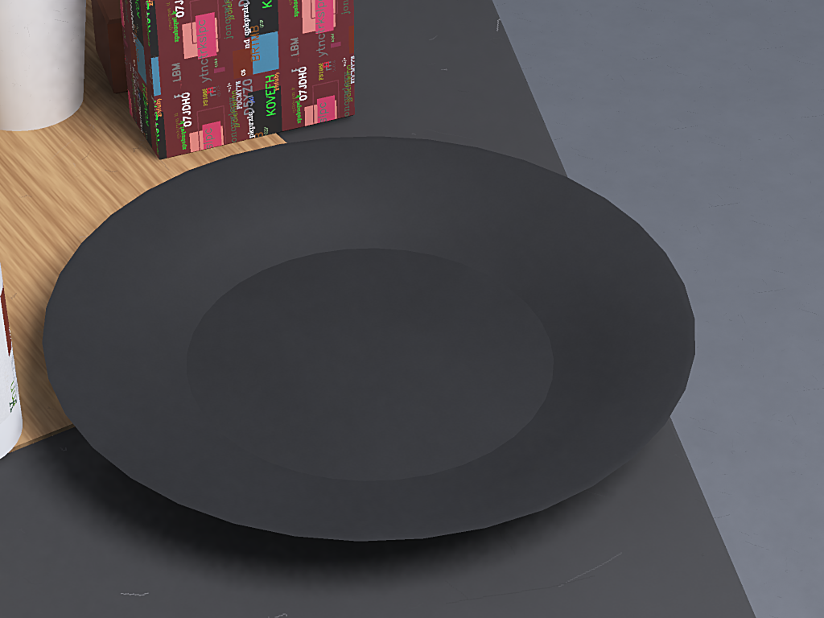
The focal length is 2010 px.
Question: How far from the camera would you say the spot at <527, 256> is (cm)? Use a full sentence.
Answer: Looking through the camera, the spot at <527, 256> is about 80.7 cm away.

Question: Is the spot at <570, 160> farther from the camera than the spot at <139, 294>, or is it the other way around? Use a full sentence.
Answer: Of the spot at <570, 160> and the spot at <139, 294>, the one sitting further away is the spot at <570, 160>.

Question: camera to the plate at pixel <368, 338> distance pls
(Unit: cm) Use a full sentence.
Answer: From where the picture was taken, the plate at pixel <368, 338> is about 77.2 cm away.

